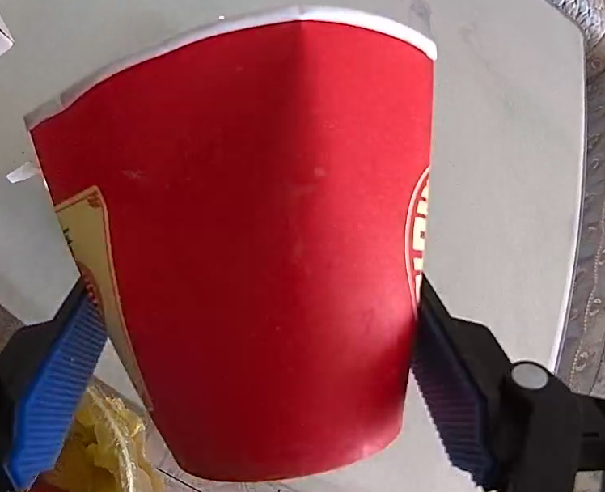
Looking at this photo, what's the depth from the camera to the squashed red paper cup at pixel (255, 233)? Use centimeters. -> 8.6 cm or so.
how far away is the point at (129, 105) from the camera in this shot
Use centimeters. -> Roughly 8.8 cm.
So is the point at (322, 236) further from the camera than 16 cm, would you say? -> No
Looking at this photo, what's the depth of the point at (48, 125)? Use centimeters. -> 9.7 cm.
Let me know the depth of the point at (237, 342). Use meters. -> Around 0.089 m.
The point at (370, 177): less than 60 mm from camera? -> No
